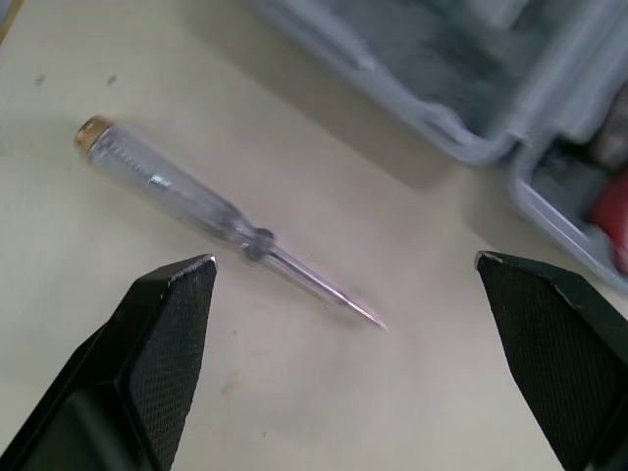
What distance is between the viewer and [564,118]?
0.467ft

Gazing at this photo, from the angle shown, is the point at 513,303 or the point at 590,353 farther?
the point at 513,303

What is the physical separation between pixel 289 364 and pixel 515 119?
0.128 meters

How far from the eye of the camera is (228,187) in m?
0.137

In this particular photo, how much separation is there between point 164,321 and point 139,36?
9.8 centimetres

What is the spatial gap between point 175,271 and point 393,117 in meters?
0.096

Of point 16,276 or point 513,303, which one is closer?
point 513,303

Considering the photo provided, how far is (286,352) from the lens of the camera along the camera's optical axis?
15.8 centimetres

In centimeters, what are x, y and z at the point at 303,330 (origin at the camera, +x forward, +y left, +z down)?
(15.8, 0.5, 3.8)

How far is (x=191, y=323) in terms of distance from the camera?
3.21 inches

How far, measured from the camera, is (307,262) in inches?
5.92

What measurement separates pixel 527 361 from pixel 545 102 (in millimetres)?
105

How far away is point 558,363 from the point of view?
2.70 inches

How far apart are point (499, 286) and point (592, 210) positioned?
0.321ft

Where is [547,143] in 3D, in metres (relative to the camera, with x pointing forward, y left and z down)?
(0.147, -0.090, -0.037)

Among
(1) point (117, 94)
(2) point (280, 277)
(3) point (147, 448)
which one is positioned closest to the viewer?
(3) point (147, 448)

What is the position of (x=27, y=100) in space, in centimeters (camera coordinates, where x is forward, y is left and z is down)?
(12.0, 9.1, -4.3)

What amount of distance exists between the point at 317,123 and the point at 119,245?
82mm

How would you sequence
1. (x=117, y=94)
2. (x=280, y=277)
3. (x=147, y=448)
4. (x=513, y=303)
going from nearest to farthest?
(x=147, y=448)
(x=513, y=303)
(x=117, y=94)
(x=280, y=277)

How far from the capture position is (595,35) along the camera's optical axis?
13.7cm

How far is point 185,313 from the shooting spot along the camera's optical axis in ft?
0.255

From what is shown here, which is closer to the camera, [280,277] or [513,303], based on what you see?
[513,303]

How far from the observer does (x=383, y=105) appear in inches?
4.94
